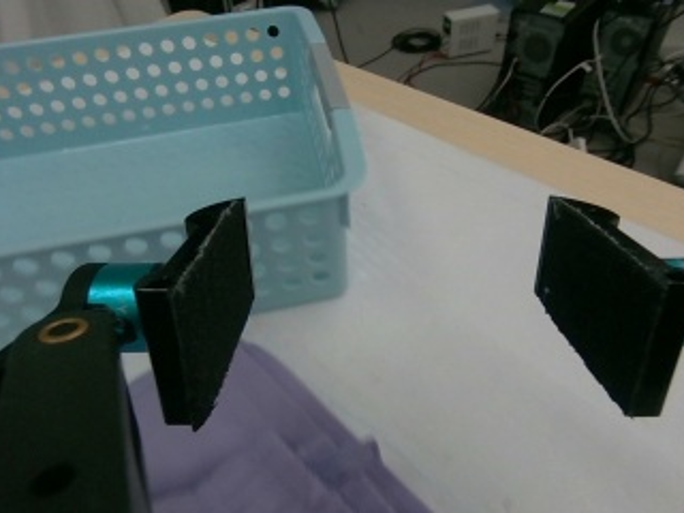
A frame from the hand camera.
Comparing the point at [375, 261] and the purple cloth at pixel [270, 449], the smaller distance from the camera belongs to the purple cloth at pixel [270, 449].
The camera is separated from the point at [35, 169] by 364 mm.
Taking depth into account, the purple cloth at pixel [270, 449] and the point at [35, 169] are 301 mm apart.
In camera coordinates, the point at [20, 278] has a depth of 201 mm.
The point at [464, 97] is more remote from the camera than the point at [353, 475] by 1463 mm.
Measured in 3D, the distance from the point at [464, 97] to the point at [278, 37] is 1455 mm.
